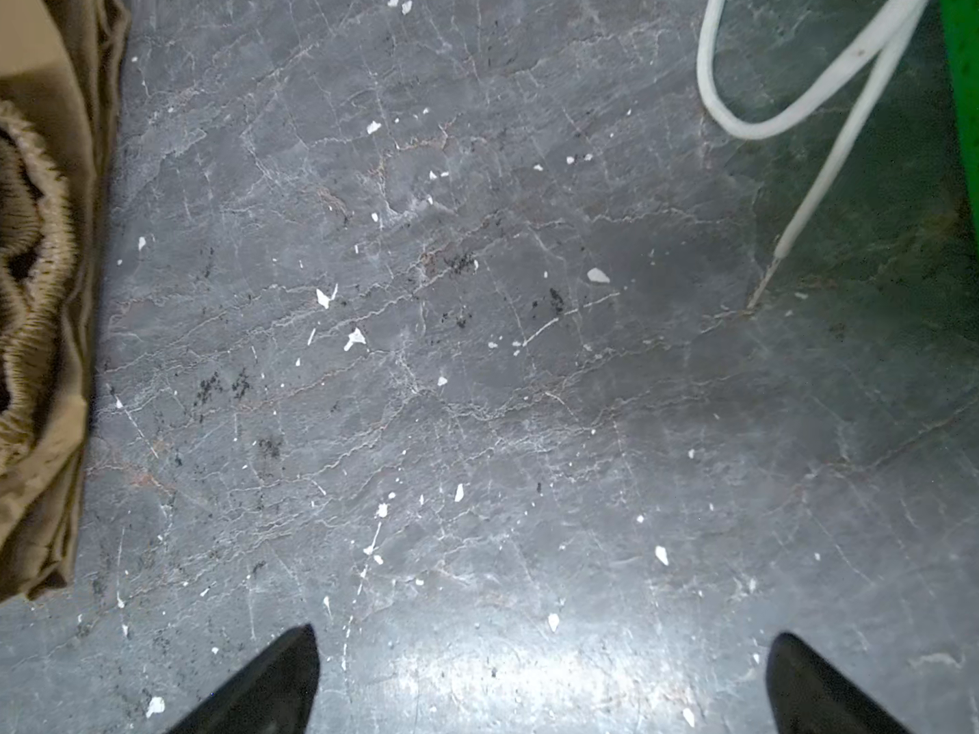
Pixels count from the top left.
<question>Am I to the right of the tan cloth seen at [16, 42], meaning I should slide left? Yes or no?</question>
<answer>Yes.</answer>
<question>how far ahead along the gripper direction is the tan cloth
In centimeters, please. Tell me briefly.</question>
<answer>That'd be 21.6 centimetres.</answer>
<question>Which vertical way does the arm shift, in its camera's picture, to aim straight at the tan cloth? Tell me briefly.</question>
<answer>Up in the wrist-cam view.</answer>
